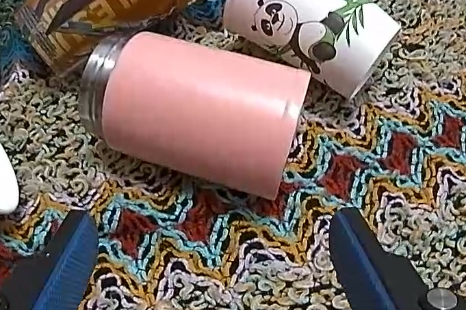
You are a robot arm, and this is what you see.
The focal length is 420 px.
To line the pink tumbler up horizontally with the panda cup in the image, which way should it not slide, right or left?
left
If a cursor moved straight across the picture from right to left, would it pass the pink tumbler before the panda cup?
no
